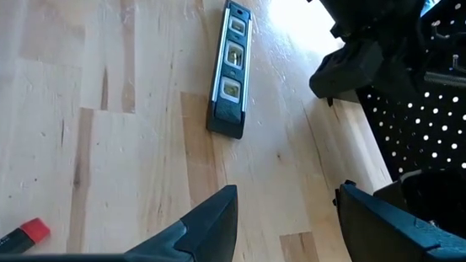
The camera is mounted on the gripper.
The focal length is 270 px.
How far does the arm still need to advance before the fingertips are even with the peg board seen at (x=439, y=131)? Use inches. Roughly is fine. 9
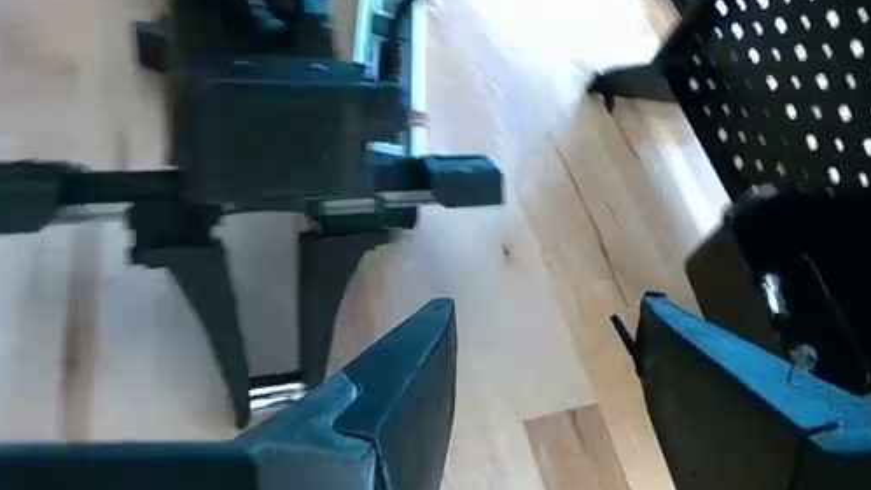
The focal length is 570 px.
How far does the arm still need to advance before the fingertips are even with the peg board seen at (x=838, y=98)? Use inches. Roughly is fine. 9
